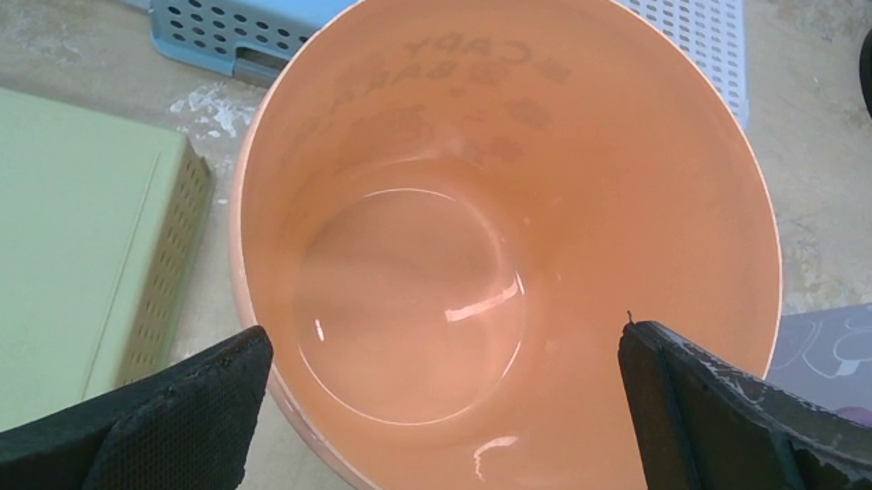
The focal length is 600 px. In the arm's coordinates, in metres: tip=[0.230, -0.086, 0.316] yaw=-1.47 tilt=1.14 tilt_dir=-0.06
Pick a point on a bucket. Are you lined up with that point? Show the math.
Bucket: pixel (500, 190)
Going straight down, the gripper lands at: (332, 381)
Offset right in the image ≈ 0.112 m
Offset up in the image ≈ 0.144 m
Image right, in the arm's axes = (cos(yaw), sin(yaw)) = (cos(-1.47), sin(-1.47)) = (0.101, -0.995)
Image up, in the arm's axes = (-sin(yaw), cos(yaw)) = (0.995, 0.101)
Move = offset right × image right + offset up × image up = 0.112 × (0.101, -0.995) + 0.144 × (0.995, 0.101) = (0.155, -0.097) m
Target = tip + move = (0.230, -0.086) + (0.155, -0.097) = (0.385, -0.183) m
Distance to move = √(0.155² + (-0.097)²) = 0.183 m
Lined up (within 0.02 m)? 0.183 ≥ 0.02, so no
